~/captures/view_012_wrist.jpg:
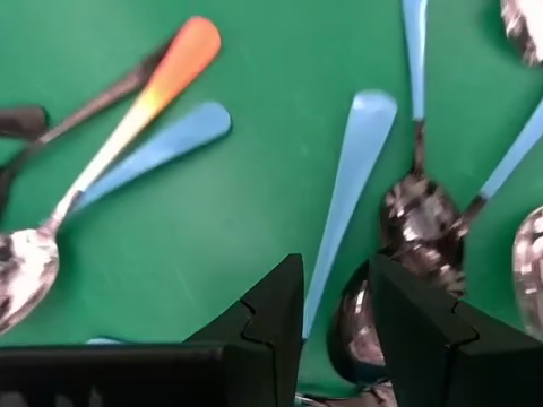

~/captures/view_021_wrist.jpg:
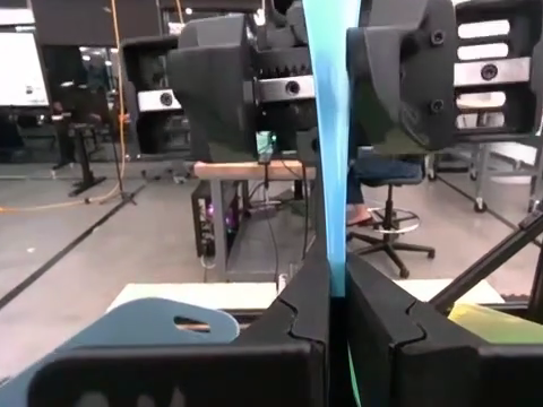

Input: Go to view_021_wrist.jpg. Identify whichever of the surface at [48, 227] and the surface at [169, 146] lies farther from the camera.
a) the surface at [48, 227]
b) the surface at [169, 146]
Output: a
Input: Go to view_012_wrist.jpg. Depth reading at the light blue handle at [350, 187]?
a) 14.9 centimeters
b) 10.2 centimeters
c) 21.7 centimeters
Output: a
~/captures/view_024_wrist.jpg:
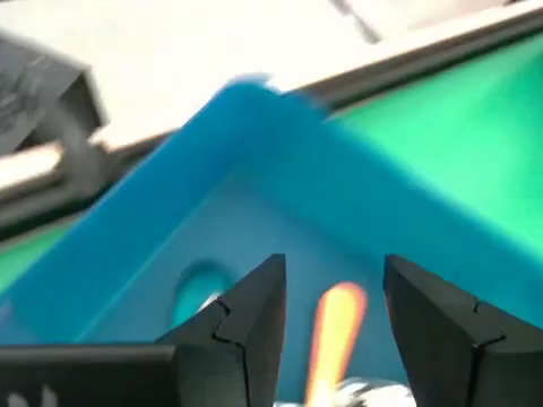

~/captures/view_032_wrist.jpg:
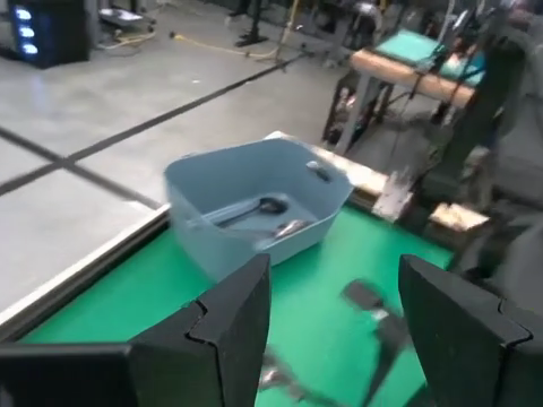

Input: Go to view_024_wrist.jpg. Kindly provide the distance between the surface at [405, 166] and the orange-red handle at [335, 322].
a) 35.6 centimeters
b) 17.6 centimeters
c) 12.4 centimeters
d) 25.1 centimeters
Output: c
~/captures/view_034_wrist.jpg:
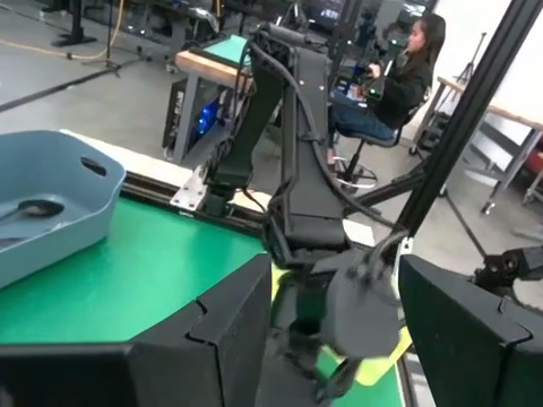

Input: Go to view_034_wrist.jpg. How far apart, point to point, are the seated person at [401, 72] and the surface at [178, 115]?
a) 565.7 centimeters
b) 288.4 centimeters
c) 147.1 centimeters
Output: c
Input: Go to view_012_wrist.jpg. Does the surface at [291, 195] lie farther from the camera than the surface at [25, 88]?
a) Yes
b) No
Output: b
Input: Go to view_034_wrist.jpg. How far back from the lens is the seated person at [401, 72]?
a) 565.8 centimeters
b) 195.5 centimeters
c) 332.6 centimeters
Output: b
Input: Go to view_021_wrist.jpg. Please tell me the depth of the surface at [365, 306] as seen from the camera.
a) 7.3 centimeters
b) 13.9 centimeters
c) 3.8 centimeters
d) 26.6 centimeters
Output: a
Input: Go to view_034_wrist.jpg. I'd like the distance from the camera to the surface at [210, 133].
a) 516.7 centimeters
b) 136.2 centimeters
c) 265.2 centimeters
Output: c
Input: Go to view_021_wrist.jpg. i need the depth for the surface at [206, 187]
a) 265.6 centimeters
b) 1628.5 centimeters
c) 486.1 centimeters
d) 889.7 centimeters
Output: a
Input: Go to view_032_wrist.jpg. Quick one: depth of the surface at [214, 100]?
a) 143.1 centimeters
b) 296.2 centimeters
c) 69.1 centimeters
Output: b
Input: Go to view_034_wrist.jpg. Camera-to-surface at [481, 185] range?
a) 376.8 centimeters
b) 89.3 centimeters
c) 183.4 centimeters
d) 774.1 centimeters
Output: a
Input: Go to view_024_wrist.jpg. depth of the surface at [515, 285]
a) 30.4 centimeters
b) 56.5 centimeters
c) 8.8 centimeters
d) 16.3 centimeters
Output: d
